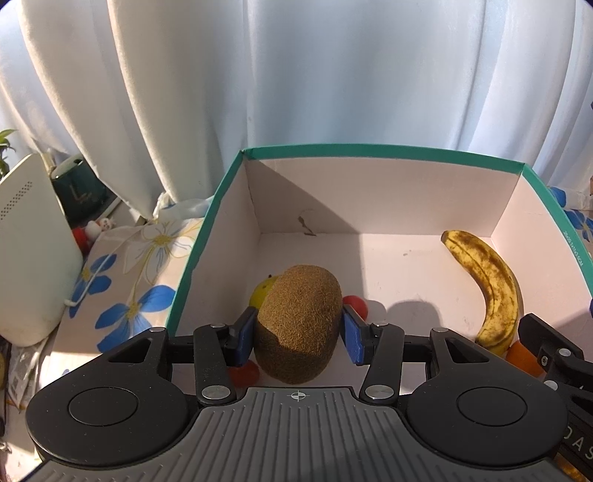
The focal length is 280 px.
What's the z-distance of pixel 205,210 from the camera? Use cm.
34.8 cm
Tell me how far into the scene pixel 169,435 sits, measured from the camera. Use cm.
4.3 cm
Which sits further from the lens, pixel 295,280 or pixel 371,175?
pixel 371,175
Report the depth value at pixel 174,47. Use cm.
23.4 cm
